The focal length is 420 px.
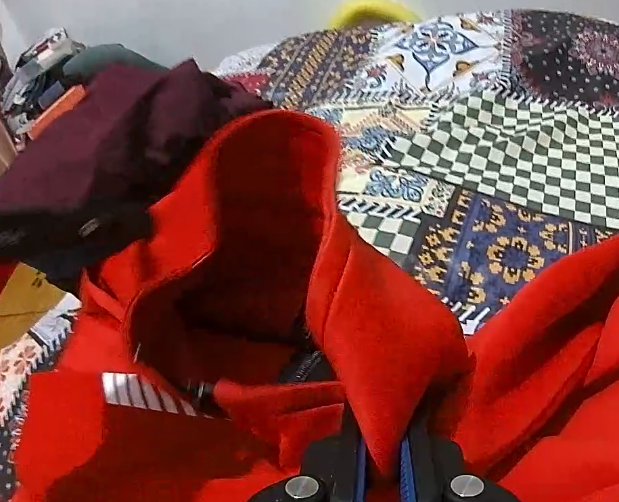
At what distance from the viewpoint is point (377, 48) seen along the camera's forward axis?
0.554m

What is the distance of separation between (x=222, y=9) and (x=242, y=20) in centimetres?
9.3

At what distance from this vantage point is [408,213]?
315mm

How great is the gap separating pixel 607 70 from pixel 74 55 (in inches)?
69.57

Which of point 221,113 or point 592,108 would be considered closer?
point 221,113

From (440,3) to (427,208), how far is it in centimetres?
112.9

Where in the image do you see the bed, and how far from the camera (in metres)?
(557, 154), 0.360 metres

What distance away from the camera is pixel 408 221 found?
310 millimetres

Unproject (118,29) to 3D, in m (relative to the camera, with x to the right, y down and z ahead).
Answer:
(-0.847, -0.966, 1.489)

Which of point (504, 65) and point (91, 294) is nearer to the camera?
point (91, 294)

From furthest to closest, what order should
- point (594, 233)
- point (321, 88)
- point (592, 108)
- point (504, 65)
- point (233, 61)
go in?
1. point (233, 61)
2. point (321, 88)
3. point (504, 65)
4. point (592, 108)
5. point (594, 233)

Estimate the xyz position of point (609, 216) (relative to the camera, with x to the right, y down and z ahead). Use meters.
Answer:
(0.256, -0.038, 0.295)

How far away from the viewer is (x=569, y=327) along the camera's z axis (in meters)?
0.170

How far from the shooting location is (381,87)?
49.9 cm

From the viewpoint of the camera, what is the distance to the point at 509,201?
0.324m

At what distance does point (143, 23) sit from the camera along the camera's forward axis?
4.740 ft

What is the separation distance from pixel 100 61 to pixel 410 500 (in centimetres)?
172.9

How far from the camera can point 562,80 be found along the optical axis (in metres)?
0.423
